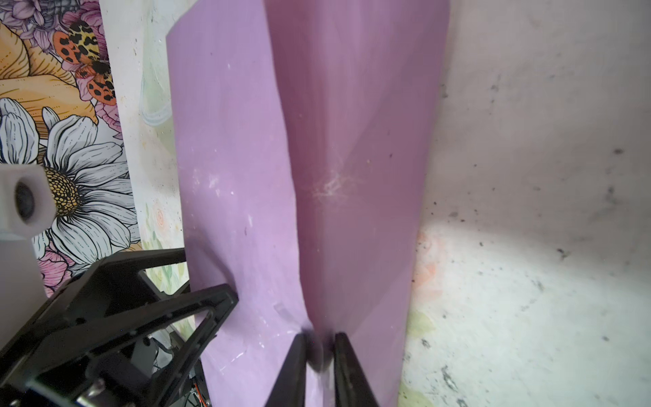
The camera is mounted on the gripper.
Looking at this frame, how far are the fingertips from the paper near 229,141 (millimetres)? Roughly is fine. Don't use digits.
ninety millimetres
